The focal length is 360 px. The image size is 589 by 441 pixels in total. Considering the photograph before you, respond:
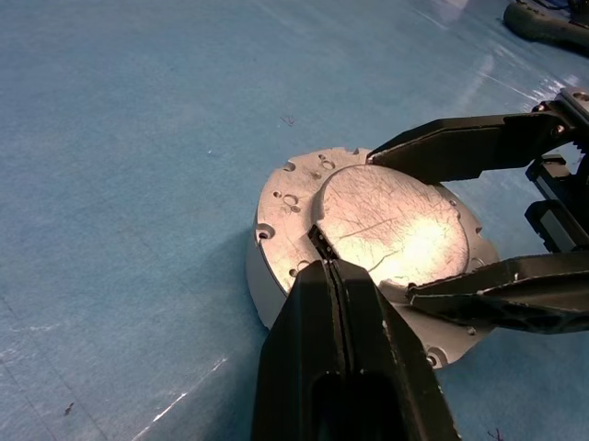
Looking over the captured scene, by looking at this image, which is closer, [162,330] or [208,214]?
[162,330]

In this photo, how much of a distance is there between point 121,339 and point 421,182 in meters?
0.126

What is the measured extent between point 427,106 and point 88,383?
0.302 m

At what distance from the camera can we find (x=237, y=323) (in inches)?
5.20

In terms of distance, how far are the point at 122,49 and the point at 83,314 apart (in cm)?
16.8

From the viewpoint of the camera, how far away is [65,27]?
20.7 cm

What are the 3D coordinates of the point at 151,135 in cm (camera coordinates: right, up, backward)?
(-7.0, 4.5, -17.5)

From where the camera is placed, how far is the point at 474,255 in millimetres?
129

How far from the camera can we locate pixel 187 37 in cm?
24.2

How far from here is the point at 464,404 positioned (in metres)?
0.141

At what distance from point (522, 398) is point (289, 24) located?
316 mm

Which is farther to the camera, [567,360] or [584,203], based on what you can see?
[567,360]

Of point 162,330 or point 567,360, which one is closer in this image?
point 162,330

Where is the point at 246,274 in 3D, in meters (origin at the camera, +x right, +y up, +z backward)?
(-0.020, -0.019, -0.146)

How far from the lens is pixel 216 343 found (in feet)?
0.412

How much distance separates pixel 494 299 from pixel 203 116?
0.540 ft

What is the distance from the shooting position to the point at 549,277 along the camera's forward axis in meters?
0.097

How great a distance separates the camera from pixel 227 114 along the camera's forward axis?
0.204 meters

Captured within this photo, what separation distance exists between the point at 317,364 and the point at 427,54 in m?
0.408

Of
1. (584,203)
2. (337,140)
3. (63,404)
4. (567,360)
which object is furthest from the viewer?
(337,140)

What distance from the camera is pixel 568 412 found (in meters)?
0.156

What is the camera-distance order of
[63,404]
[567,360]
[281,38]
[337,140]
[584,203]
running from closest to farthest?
[63,404], [584,203], [567,360], [337,140], [281,38]

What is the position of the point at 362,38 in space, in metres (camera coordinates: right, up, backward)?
(0.066, 0.187, -0.349)
